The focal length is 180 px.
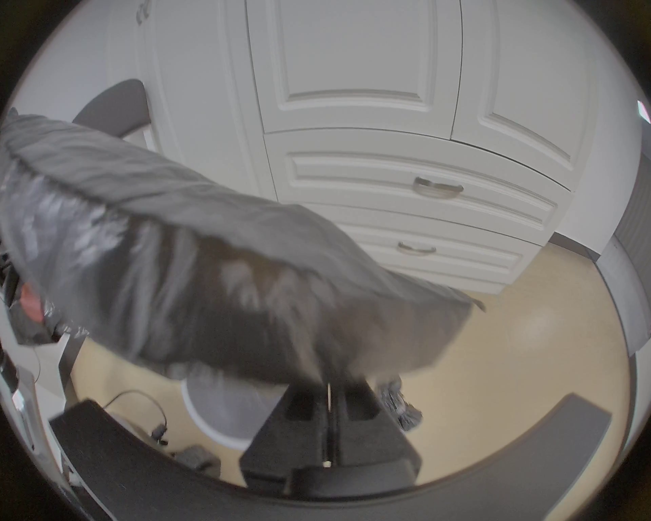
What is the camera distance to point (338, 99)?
0.26 meters

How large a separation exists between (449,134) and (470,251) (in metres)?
0.32

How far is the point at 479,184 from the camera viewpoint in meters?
0.28

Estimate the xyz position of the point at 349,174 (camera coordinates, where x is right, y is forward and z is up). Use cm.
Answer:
(5.3, 36.9, 19.4)

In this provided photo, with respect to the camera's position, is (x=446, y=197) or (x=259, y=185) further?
(x=259, y=185)

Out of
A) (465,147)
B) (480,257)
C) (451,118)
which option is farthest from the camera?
(480,257)

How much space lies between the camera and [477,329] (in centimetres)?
42.7

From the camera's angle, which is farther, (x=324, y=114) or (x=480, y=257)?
(x=480, y=257)

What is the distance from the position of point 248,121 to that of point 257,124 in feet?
0.09

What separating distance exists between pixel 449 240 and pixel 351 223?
0.27 metres

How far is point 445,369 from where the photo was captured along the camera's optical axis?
367 mm

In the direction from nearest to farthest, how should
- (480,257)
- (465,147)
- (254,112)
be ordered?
(465,147) < (254,112) < (480,257)

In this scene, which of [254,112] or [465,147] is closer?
[465,147]

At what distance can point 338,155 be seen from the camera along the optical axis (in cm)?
34.3

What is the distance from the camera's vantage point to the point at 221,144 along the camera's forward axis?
374mm

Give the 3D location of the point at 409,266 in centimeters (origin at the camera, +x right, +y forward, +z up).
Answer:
(26.1, 51.7, -1.7)

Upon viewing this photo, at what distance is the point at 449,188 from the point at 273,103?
41.4 centimetres

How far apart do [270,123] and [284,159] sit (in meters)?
0.09

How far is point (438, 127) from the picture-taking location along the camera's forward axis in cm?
24.4

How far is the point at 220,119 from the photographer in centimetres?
32.2

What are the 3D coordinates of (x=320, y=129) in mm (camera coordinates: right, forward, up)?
(-11, 310, 273)

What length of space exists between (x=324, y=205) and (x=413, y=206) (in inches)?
8.72

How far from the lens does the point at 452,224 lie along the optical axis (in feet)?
1.22
